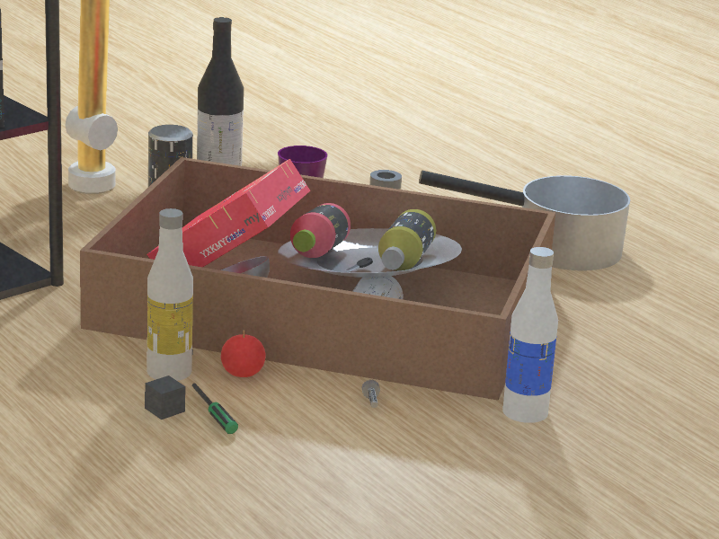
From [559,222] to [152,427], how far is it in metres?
0.808

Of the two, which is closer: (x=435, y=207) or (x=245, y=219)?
(x=245, y=219)

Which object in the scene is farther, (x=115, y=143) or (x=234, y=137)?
(x=115, y=143)

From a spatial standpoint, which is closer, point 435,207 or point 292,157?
point 435,207

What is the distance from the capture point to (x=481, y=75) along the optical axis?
3.682 meters

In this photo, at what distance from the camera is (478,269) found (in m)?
2.741

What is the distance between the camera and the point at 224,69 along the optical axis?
2900 millimetres

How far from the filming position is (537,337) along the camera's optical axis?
89.48 inches

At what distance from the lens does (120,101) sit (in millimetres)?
3414

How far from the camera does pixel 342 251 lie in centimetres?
266.4

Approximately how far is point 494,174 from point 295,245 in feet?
2.334

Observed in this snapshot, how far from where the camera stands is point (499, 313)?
2.621 metres

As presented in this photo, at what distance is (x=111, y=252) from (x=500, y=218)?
0.609 meters

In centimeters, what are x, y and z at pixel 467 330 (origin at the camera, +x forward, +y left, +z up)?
(234.8, -14.3, -8.0)

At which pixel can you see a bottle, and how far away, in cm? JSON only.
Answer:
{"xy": [406, 240], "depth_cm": 251.9}

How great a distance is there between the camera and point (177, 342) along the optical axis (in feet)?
7.726

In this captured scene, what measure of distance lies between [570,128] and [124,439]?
4.779 feet

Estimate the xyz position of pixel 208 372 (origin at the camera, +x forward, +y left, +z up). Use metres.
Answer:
(2.406, 0.204, -0.139)
